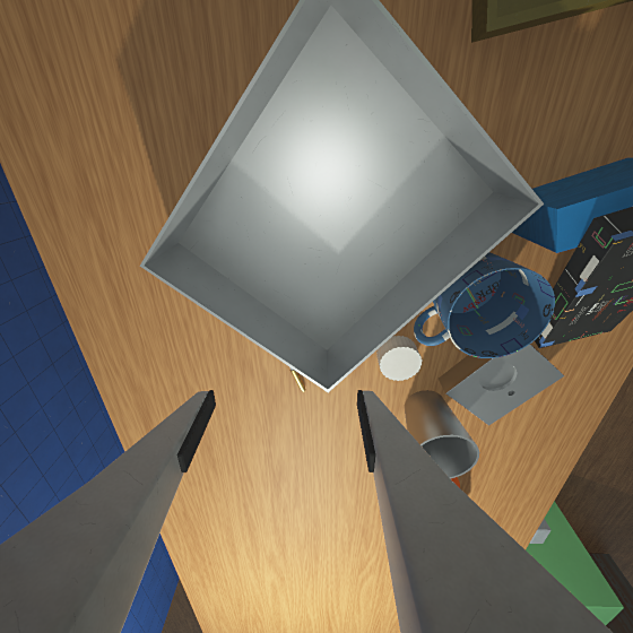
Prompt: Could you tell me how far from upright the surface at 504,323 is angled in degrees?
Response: 5

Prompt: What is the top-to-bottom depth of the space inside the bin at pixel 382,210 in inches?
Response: 3

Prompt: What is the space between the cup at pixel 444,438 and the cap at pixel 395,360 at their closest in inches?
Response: 2

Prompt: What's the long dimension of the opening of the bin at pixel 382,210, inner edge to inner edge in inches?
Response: 10

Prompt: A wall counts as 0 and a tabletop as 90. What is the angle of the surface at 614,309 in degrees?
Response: 60

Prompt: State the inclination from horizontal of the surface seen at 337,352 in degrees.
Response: 90

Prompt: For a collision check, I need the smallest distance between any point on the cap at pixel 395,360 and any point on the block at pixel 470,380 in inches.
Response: 2

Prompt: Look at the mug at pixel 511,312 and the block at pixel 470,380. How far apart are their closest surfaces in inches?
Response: 2

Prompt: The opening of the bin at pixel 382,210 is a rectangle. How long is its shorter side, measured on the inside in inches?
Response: 9

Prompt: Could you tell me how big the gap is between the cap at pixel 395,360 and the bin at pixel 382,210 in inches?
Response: 2

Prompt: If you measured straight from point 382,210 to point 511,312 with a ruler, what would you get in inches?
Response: 7

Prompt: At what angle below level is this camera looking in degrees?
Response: 62

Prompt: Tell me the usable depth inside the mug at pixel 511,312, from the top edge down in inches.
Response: 3

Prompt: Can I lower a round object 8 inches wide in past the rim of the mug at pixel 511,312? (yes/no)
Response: no

